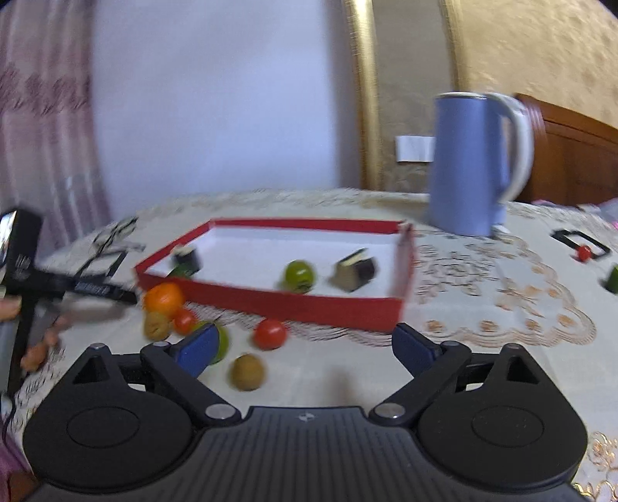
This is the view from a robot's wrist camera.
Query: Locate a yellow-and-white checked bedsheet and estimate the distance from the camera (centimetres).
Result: No yellow-and-white checked bedsheet in this image
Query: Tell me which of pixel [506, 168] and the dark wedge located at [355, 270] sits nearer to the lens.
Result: The dark wedge located at [355, 270]
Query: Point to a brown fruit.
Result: [247, 372]
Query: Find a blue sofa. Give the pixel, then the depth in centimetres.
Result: No blue sofa in this image
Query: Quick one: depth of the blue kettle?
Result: About 36.7cm
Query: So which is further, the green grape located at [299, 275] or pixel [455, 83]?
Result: Pixel [455, 83]
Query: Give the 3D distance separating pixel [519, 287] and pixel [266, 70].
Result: About 104.9cm
